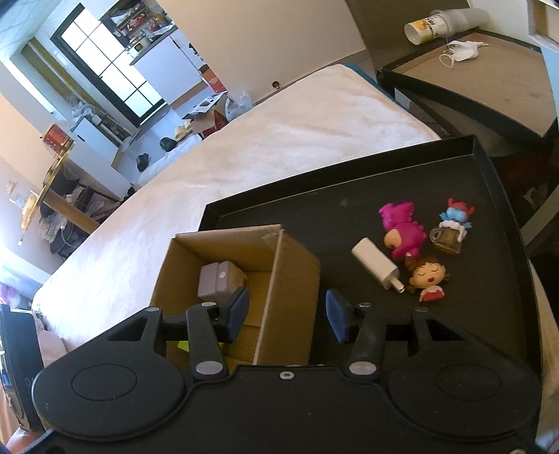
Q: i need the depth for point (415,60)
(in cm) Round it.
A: 40 cm
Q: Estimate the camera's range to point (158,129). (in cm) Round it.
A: 213 cm
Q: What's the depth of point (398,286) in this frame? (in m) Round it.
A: 0.21 m
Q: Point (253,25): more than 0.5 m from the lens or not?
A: yes
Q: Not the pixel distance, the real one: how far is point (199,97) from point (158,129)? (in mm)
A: 510 mm
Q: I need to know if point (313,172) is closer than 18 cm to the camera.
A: no
